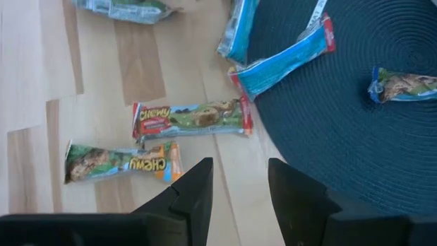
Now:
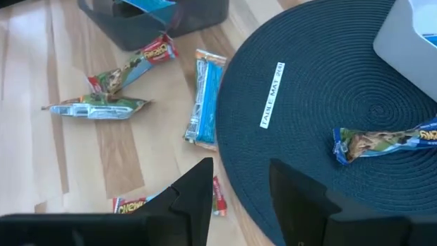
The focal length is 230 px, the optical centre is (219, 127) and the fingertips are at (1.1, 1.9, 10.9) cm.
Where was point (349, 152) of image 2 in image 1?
[384, 93]
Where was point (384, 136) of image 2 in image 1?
[424, 79]
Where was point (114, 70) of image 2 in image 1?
out of view
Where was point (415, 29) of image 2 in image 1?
out of view
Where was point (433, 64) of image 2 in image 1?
out of view
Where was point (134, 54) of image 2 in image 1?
out of view
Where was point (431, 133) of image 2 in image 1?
out of view
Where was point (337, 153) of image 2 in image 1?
[371, 92]
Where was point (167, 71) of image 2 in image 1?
out of view
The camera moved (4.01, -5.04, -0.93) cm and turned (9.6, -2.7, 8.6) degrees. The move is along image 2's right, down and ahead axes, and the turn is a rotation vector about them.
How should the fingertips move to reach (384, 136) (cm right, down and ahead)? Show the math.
Same point in image 1: (424, 79)
Lens distortion: small
Without the rotation = (424, 79) rotated by (-9.6, 2.7, -8.6) degrees = (430, 86)
Parallax in y = 86 - 136 = -50 px
Pixels from centre = 86 - 127 = -41 px
Depth = (focal length * move down - pixels from centre * move ahead) / parallax = (230 * (-5.04) - (-41) * (-0.93)) / (-50) = (-1159.2 - 38.13) / (-50) = -1197.33 / (-50) = 23.9 cm
Right of the camera: about 17.3 cm
Down from the camera: about 0.9 cm
From the fingertips = (right, down, depth) - fingertips = (17.3, 0.9, 23.9) - (1.1, 1.9, 10.9) = (16.2, -1.0, 13.0) cm
Between the fingers? no
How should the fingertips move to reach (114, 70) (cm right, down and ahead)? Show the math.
Same point in image 1: out of view, so can't triangulate
Depth by eye: about 30.7 cm
Right of the camera: about -14.2 cm
Down from the camera: about -7.6 cm
From the fingertips = (right, down, depth) - fingertips = (-14.2, -7.6, 30.7) - (1.1, 1.9, 10.9) = (-15.3, -9.5, 19.8) cm
Between the fingers? no
